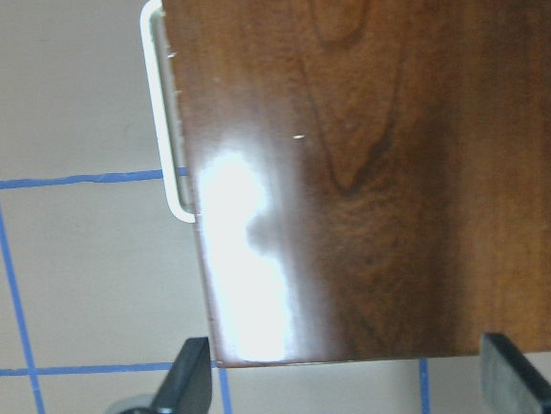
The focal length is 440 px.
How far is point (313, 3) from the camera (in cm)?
26.0
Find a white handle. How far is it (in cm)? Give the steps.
Location: (151, 11)
Edge pixels: (148, 1), (182, 220)
Apparent size = sqrt((182 - 148)^2 + (220 - 1)^2) = 222 px
Real size ≈ 17.3 cm
Distance = focal length * real size / apparent size = 440 * 17.3 / 222 = 34.3 cm
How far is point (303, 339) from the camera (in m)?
0.297
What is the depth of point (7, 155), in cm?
50.5
